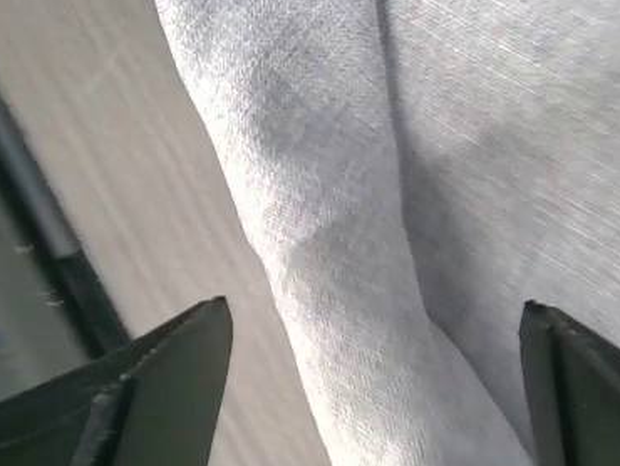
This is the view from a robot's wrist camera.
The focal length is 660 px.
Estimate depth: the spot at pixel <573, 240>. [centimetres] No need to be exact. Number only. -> 16
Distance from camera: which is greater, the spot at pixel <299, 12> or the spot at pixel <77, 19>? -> spot at pixel <77, 19>
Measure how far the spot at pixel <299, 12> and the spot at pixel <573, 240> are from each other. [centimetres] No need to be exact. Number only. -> 9
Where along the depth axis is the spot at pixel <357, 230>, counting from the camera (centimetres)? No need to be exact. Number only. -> 17
